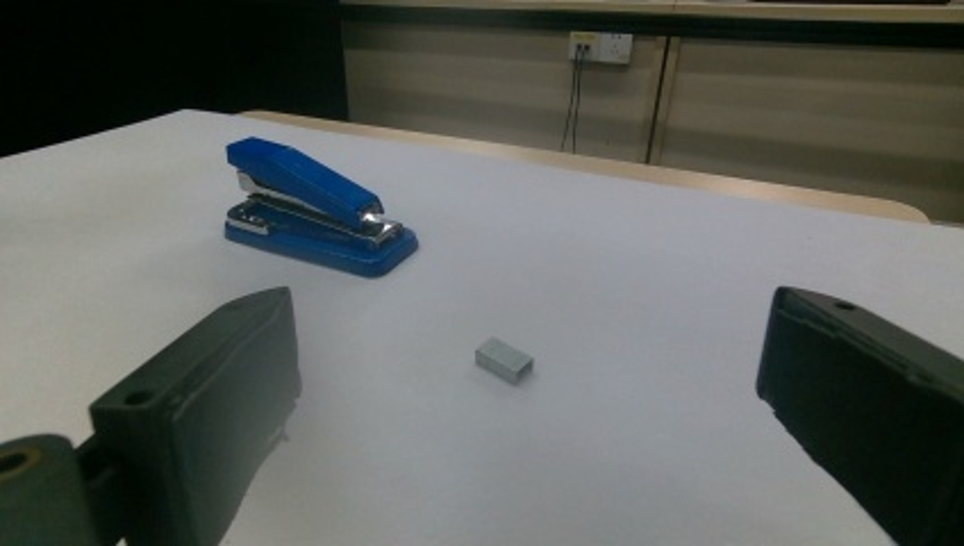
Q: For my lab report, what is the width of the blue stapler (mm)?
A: About 58mm across.
